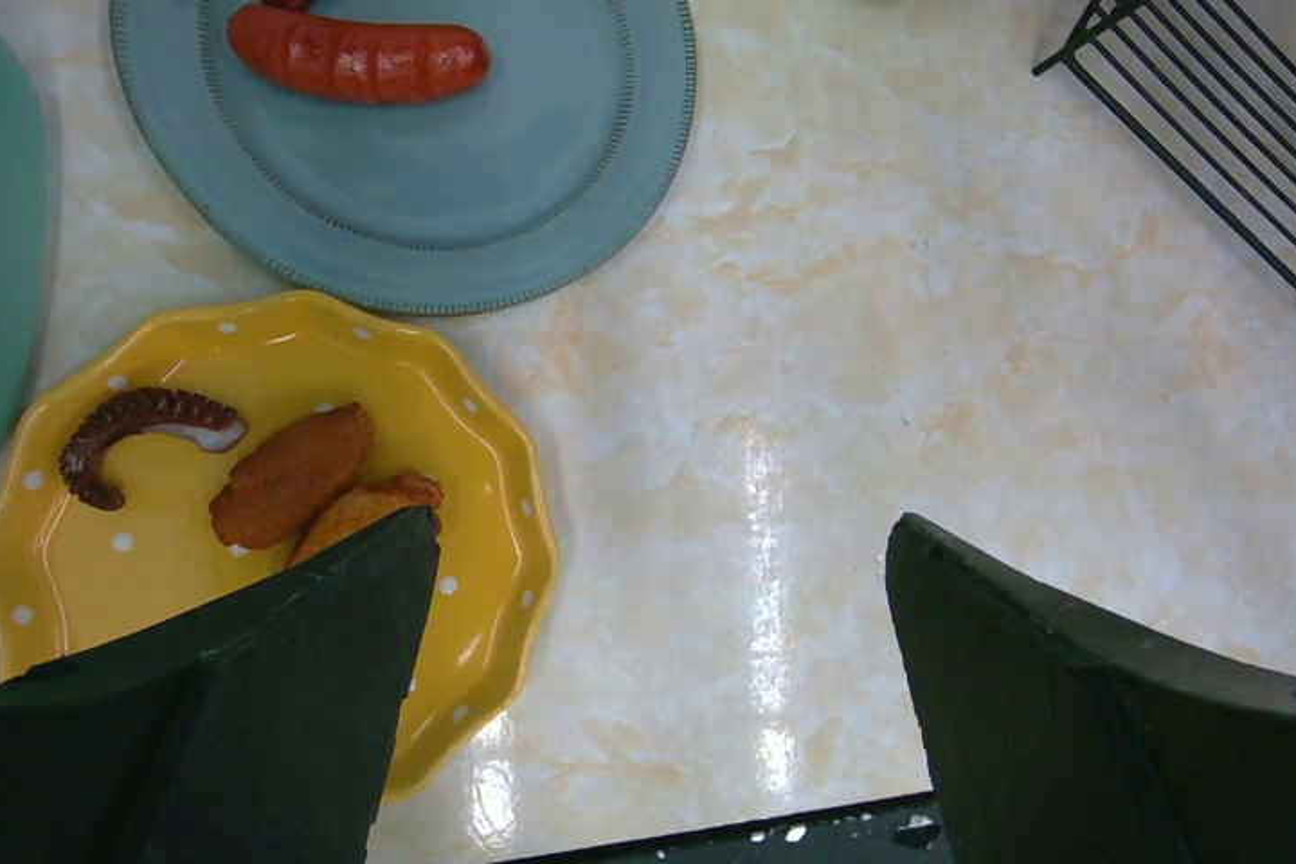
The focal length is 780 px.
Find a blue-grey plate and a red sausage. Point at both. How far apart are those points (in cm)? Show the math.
Blue-grey plate: at (436, 207), depth ≈ 31.3 cm
Red sausage: at (351, 62), depth ≈ 28.6 cm
Difference across the image ≈ 5.2 cm
Depth difference = 31.3 − 28.6 = 2.7 cm
Distance = √(difference across the image² + depth difference²) = √(5.2² + 2.7²) = 5.9 cm
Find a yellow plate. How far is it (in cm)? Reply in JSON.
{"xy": [87, 575], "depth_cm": 27.7}
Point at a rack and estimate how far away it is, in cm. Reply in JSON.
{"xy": [1178, 62], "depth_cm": 42.2}
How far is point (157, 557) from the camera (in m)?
0.284
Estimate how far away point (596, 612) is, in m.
0.334
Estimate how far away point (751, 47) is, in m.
0.363
